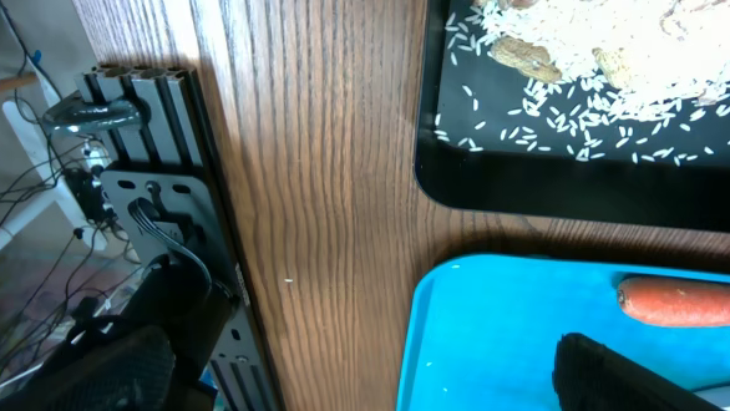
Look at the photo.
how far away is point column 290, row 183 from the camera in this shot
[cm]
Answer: 25.6 centimeters.
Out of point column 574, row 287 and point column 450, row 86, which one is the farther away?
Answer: Point column 574, row 287.
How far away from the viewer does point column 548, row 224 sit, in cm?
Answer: 24.8 centimeters.
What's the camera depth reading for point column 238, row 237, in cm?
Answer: 29.4 centimeters.
